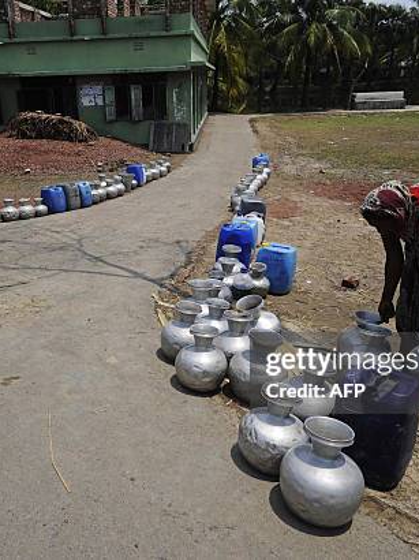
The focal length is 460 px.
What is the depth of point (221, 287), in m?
5.387
